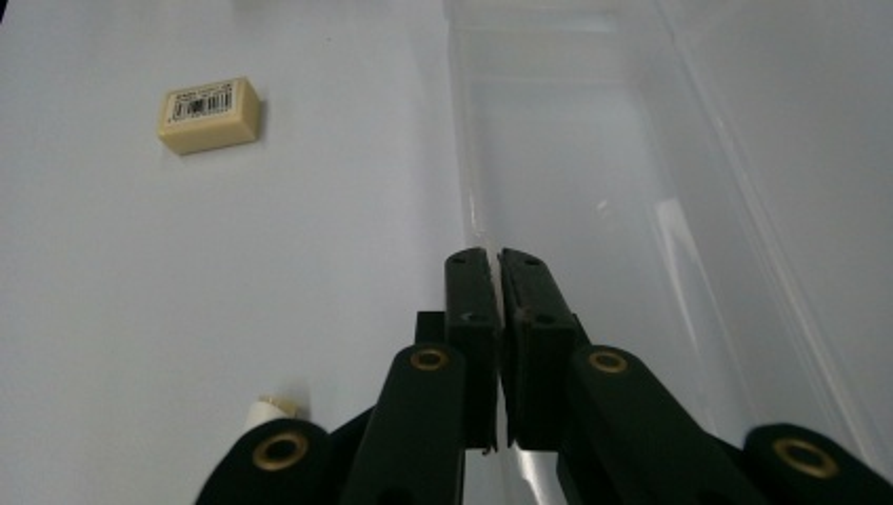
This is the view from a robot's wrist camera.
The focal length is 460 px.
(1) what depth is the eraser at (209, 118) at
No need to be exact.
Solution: Maybe 0.17 meters.
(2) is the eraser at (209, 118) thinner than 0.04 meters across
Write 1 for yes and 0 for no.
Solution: 1
